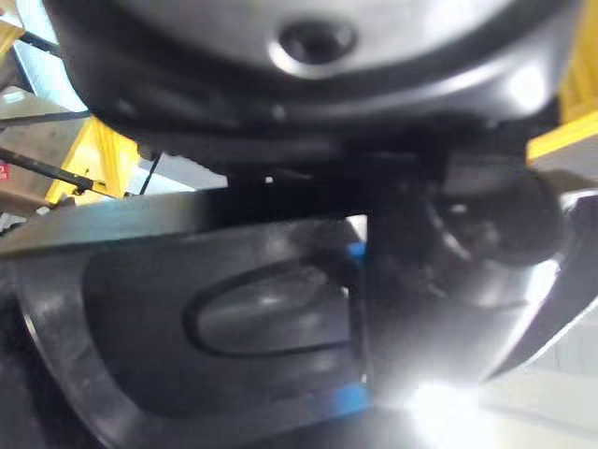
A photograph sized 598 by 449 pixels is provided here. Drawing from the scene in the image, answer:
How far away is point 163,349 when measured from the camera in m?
0.083

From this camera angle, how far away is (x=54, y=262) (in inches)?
2.89

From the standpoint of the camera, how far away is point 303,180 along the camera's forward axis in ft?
0.229

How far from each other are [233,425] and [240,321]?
45 mm

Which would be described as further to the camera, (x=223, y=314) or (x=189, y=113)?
(x=223, y=314)

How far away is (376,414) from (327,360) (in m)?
0.026

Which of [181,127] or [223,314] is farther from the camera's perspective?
[223,314]

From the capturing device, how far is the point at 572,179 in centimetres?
6.2

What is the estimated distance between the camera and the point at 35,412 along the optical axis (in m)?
0.073

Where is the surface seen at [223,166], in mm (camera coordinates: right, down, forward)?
(-20, -17, 64)

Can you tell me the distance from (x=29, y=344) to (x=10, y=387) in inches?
0.42

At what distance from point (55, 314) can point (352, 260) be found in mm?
82

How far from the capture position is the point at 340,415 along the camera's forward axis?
93 mm

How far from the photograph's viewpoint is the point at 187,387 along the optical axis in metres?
0.092

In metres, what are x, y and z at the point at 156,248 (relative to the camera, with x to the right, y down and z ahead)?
(-0.039, 0.002, 0.071)

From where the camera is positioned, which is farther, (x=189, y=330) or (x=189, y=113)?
(x=189, y=330)

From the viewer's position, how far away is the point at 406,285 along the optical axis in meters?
0.061

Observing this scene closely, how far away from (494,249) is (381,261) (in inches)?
0.97

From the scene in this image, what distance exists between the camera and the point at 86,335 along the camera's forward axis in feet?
0.263

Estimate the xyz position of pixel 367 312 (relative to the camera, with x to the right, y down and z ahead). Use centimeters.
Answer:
(1.5, 2.0, 7.5)

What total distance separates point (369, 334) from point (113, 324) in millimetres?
72
